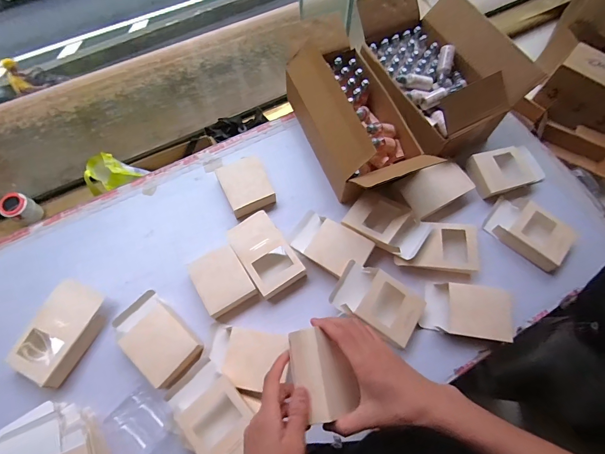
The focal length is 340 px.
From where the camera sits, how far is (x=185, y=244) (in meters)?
0.716

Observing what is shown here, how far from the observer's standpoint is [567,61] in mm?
1464

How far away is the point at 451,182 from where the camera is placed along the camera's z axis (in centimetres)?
69.5

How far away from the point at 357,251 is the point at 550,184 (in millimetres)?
442

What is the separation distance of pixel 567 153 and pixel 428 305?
133.8cm

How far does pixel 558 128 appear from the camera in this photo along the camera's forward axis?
1521mm

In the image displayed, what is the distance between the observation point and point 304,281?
64.2 centimetres

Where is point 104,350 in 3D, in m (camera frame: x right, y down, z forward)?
(-0.349, 0.218, 0.602)

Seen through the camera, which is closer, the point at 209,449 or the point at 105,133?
the point at 209,449

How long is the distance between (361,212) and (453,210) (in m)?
0.207

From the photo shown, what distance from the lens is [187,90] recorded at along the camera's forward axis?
163.0 centimetres

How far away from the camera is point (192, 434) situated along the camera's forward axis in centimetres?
48.7

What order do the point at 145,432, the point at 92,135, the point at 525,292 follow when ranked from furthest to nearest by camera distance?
the point at 92,135 → the point at 525,292 → the point at 145,432

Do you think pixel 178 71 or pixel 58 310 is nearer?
pixel 58 310

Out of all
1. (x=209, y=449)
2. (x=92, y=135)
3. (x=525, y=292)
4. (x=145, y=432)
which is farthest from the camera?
(x=92, y=135)

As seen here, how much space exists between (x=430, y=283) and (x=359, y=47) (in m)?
0.532

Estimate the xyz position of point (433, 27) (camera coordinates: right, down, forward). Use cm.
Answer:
(30.4, -46.2, 79.4)

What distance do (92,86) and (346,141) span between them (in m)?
1.513

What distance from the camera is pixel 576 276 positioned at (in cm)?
64.8

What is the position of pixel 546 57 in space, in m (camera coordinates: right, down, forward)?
(1.160, -0.806, 1.624)

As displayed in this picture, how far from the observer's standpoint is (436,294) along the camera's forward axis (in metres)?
0.628

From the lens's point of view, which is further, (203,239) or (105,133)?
(105,133)

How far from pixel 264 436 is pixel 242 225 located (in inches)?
15.72
